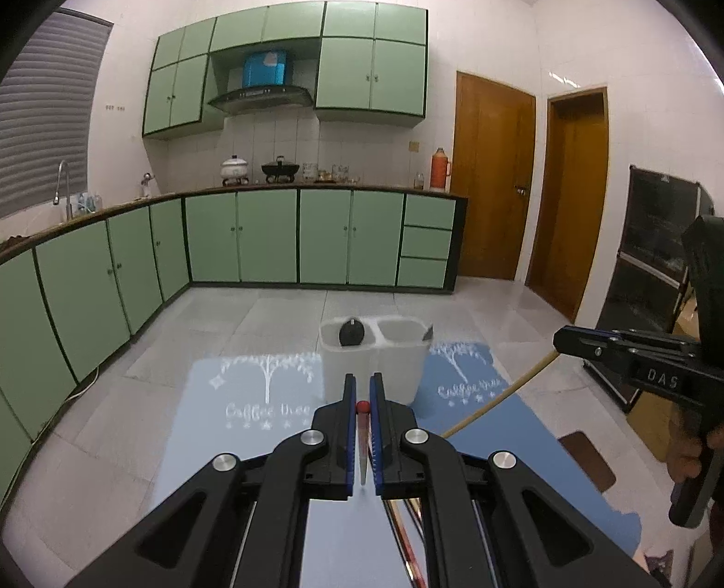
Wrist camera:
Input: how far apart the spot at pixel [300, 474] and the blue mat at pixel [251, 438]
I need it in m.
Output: 0.339
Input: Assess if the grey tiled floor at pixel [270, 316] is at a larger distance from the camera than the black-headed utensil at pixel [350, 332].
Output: Yes
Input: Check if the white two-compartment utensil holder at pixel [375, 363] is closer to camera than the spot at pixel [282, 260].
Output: Yes
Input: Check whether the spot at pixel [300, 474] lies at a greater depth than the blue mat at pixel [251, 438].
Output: No
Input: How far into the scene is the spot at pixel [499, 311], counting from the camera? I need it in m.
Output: 1.987
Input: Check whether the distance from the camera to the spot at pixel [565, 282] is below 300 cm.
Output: Yes
